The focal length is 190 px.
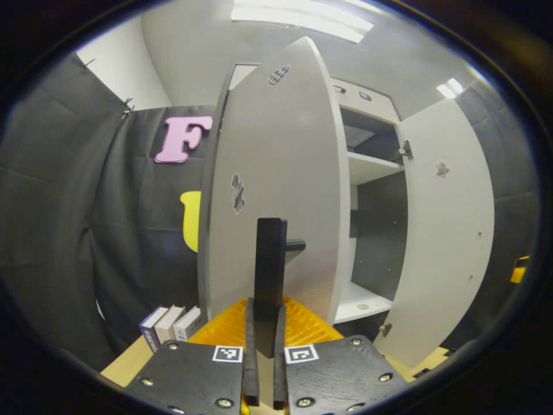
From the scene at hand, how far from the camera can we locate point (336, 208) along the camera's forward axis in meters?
0.108

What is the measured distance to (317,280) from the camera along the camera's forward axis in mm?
111

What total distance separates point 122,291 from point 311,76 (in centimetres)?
75.2

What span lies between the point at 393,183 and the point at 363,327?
35.1 cm

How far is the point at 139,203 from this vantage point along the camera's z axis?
1.482ft

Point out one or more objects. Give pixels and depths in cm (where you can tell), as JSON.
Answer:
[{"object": "shoe cabinet", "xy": [364, 101], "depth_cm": 29.5}, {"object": "wooden table", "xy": [124, 365]}]

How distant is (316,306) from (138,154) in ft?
2.194

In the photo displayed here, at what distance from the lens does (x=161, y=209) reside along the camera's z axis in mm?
473

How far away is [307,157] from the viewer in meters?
0.124

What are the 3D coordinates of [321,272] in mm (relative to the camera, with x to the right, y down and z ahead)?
(30, 48, 110)

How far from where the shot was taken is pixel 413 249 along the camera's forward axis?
0.240 metres

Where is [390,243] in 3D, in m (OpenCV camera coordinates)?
(0.228, 0.078, 0.309)

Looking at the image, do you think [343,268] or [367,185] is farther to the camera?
[367,185]

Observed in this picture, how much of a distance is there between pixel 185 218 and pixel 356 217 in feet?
1.562

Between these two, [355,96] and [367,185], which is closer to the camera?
[355,96]

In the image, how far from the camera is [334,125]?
0.112 m

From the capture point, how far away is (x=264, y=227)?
11.4 centimetres

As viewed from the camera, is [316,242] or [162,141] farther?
[162,141]
